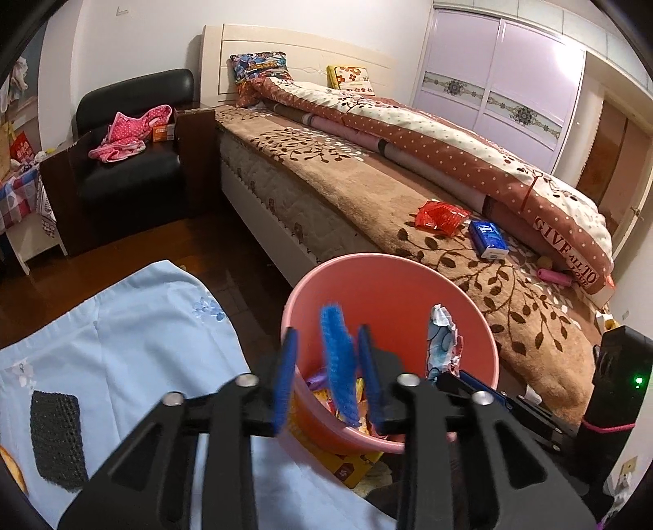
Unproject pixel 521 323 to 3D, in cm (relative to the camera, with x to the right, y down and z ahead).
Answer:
(27.6, 7.7, 27.1)

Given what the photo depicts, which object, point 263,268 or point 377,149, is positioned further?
point 263,268

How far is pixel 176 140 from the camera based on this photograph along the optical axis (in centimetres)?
94.0

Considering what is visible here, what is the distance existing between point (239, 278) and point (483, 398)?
0.952 metres

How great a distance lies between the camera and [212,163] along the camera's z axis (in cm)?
102.7

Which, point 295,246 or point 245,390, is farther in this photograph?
point 295,246

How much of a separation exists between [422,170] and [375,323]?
426 mm

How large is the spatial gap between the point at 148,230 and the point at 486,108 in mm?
2930

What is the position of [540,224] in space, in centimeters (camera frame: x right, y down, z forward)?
(39.9, -8.3, 33.8)

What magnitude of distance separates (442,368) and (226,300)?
2.698 ft

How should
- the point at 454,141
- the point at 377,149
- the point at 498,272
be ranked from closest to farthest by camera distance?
the point at 498,272, the point at 454,141, the point at 377,149

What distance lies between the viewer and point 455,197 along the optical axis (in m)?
0.515

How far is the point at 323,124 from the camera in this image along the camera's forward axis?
808mm

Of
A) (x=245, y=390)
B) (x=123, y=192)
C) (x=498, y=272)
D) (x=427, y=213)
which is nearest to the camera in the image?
(x=245, y=390)

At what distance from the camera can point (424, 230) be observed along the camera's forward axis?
1.301 ft

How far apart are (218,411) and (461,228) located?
1.528 feet

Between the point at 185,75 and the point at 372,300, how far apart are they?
170.5 cm

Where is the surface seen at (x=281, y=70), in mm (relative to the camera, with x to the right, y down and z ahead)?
(-297, -1278, 1227)

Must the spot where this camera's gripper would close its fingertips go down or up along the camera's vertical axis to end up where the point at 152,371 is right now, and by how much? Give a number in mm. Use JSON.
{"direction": "down", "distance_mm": 60}

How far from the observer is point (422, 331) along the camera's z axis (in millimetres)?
315

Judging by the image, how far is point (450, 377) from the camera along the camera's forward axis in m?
0.156

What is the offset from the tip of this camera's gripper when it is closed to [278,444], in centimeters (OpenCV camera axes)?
(-3.8, 10.0, 2.5)

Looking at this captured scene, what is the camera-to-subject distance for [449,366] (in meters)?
0.165

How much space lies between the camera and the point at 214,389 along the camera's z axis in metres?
0.174

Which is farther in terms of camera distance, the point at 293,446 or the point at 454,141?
the point at 454,141

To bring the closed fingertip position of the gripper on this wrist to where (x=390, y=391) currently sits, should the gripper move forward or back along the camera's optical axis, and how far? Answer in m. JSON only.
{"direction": "back", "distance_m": 0.055}

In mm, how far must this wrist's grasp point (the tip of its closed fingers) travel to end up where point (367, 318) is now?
215
